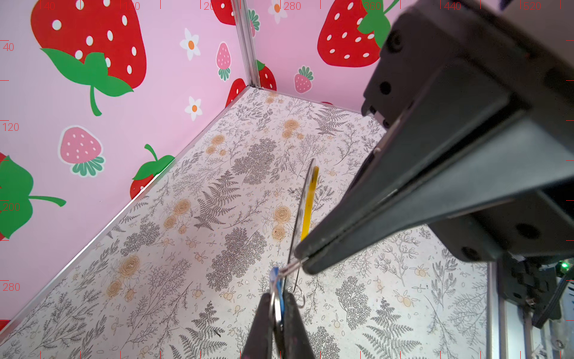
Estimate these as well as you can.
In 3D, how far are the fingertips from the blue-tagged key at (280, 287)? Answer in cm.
0.8

